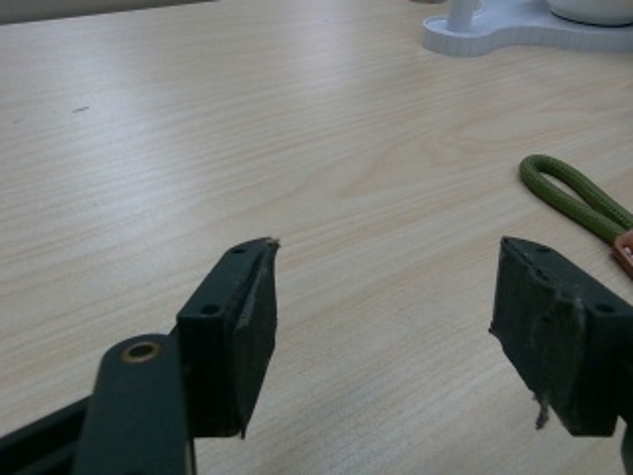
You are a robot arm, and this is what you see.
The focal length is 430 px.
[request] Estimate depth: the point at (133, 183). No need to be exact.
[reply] It's about 8 in away.
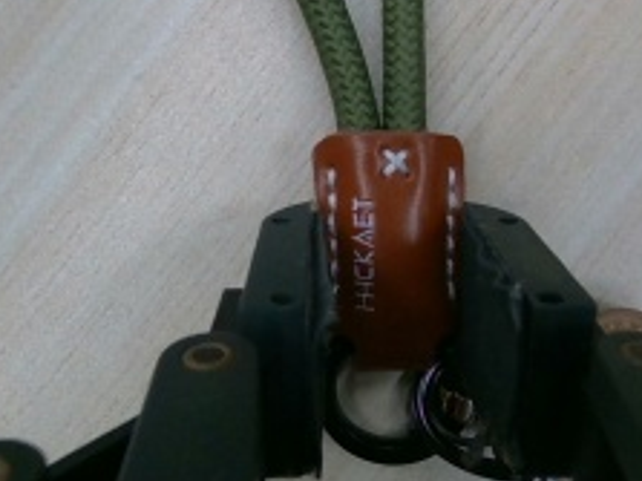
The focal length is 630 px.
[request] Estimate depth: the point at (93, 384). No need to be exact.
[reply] It's about 5 in away.
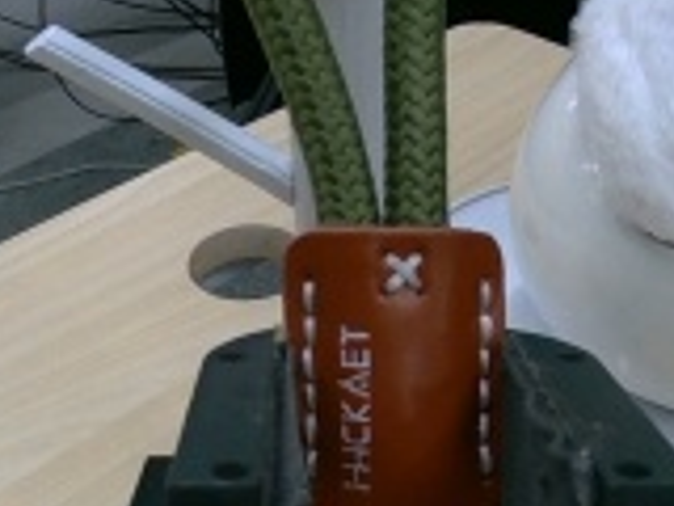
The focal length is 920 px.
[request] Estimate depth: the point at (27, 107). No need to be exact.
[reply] It's about 69 in away.
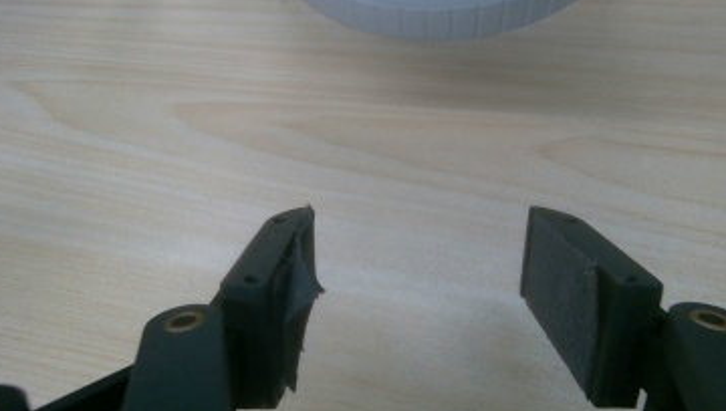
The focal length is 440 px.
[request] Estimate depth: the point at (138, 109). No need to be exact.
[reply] It's about 7 in away.
